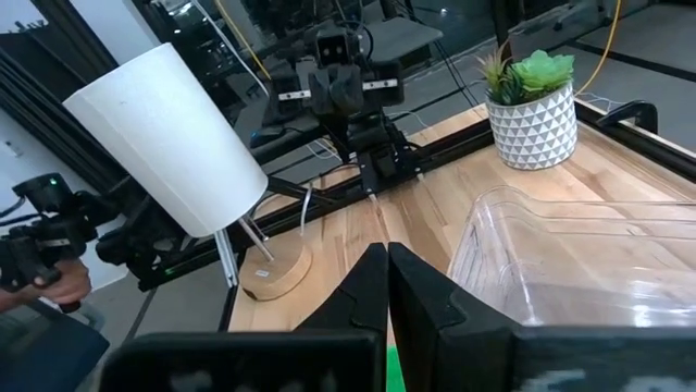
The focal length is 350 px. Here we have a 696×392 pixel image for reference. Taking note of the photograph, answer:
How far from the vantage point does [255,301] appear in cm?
66.8

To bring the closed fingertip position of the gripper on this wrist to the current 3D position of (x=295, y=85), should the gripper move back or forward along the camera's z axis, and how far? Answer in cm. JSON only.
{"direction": "forward", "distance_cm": 39.3}

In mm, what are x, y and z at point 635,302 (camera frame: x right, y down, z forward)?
(313, 117, 387)

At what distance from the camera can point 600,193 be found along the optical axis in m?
0.529

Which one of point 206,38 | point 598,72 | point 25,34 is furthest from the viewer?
point 206,38

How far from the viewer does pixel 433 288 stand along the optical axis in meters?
0.074

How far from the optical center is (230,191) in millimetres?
531

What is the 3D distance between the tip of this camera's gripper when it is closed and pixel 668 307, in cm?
42.5

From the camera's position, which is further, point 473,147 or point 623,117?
point 473,147

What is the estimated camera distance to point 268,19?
3.278 m

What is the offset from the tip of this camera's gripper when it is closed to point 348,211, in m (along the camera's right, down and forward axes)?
(-0.023, 0.014, 0.673)

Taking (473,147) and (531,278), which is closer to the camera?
(531,278)

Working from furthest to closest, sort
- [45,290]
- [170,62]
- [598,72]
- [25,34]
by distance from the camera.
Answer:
[598,72], [25,34], [45,290], [170,62]

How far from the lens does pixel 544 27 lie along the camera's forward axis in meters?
3.768

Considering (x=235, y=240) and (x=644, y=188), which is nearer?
(x=644, y=188)

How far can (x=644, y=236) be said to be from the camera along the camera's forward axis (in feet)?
1.455

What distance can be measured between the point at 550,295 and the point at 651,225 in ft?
0.543

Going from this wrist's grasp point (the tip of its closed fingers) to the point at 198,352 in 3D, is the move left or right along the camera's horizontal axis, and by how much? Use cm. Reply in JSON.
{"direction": "left", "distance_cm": 2.6}

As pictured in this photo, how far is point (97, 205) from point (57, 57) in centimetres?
243.2

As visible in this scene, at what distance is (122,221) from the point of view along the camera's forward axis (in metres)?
0.830

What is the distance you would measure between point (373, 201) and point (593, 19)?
389.1 cm

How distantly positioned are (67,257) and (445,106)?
286.9 cm

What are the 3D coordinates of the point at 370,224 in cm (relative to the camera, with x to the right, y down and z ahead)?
(3.2, 5.6, 70.9)

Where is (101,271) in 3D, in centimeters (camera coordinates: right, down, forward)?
(-205.5, 60.6, 283.4)

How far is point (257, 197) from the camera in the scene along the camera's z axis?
0.572 m

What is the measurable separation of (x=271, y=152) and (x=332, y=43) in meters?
0.727

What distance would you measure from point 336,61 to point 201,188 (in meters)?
0.269
